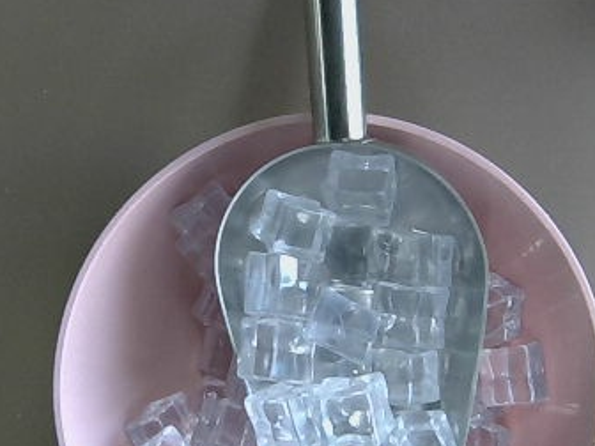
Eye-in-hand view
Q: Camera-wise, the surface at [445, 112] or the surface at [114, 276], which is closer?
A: The surface at [114, 276], I think.
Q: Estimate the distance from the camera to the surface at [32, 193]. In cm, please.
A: It's about 40.1 centimetres away.
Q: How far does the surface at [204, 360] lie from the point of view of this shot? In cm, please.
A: Roughly 36.9 centimetres.
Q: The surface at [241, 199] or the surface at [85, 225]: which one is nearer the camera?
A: The surface at [241, 199] is closer.
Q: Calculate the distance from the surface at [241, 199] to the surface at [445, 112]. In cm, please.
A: I'd say 13.9 centimetres.
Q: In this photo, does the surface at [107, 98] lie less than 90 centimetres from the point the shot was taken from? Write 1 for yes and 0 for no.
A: 1
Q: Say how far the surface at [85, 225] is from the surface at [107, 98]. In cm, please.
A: It comes to 6.3 centimetres.
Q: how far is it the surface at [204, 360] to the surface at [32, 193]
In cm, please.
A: It's about 11.9 centimetres.
